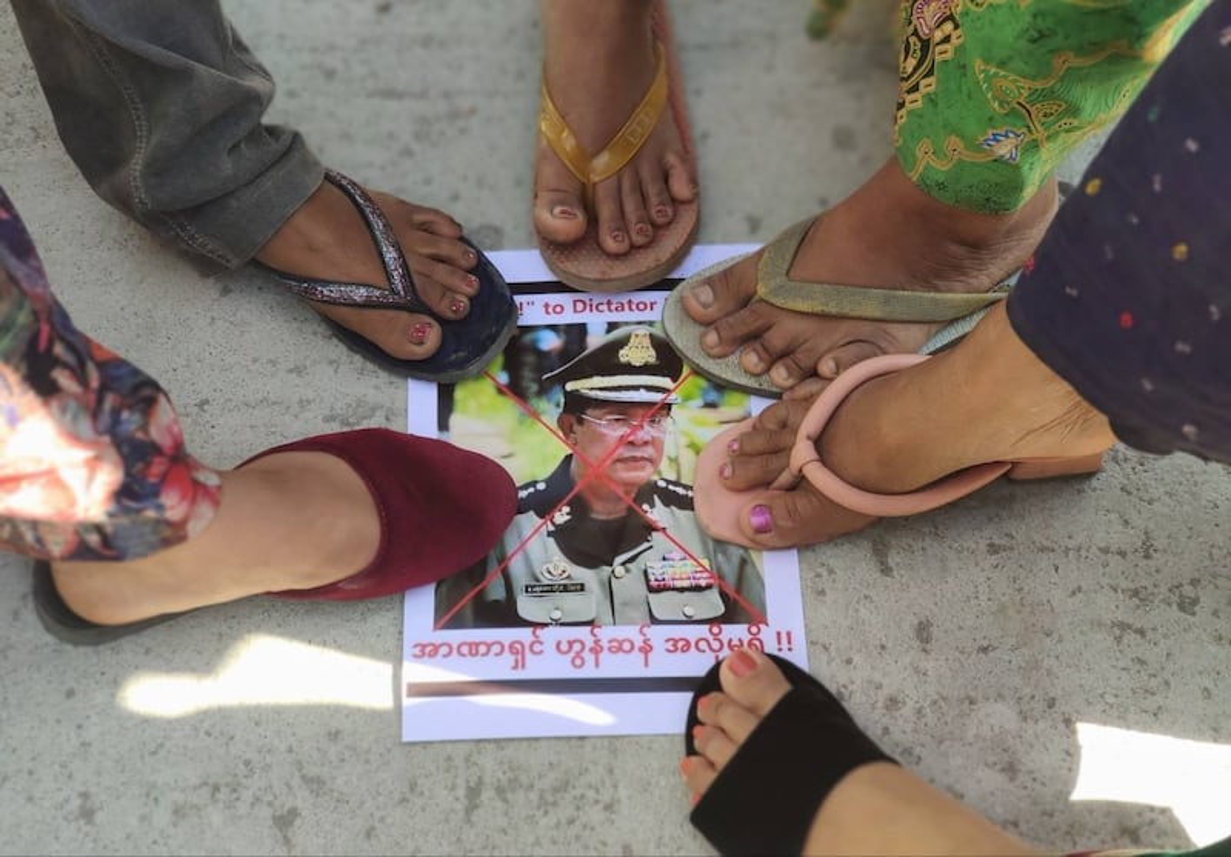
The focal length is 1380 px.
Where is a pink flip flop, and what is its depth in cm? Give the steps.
Position in the image: (837, 490)
Edge pixels: (693, 480), (1099, 453)
Apparent size = sqrt((1099 - 693)^2 + (480 - 453)^2) = 407 px
Physical size: about 21.8 cm
Distance = focal length * physical size / apparent size = 1380 * 21.8 / 407 = 73.9 cm
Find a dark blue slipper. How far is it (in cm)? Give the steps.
Position in the image: (402, 296)
Edge pixels: (254, 262), (497, 351)
Apparent size = sqrt((497 - 254)^2 + (351 - 262)^2) = 259 px
Physical size: about 14.9 cm
Distance = focal length * physical size / apparent size = 1380 * 14.9 / 259 = 79.4 cm
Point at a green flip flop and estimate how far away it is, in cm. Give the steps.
Position in the image: (820, 303)
Edge pixels: (663, 322), (1005, 294)
Apparent size = sqrt((1005 - 663)^2 + (322 - 294)^2) = 343 px
Physical size: about 19.5 cm
Distance = focal length * physical size / apparent size = 1380 * 19.5 / 343 = 78.5 cm
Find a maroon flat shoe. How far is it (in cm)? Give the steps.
Position in the image: (411, 522)
Edge pixels: (42, 623), (508, 480)
Apparent size = sqrt((508 - 42)^2 + (623 - 480)^2) = 487 px
Physical size: about 26.1 cm
Distance = focal length * physical size / apparent size = 1380 * 26.1 / 487 = 74.0 cm
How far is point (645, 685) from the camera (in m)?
0.73
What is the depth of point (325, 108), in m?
0.89
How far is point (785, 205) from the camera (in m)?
0.86
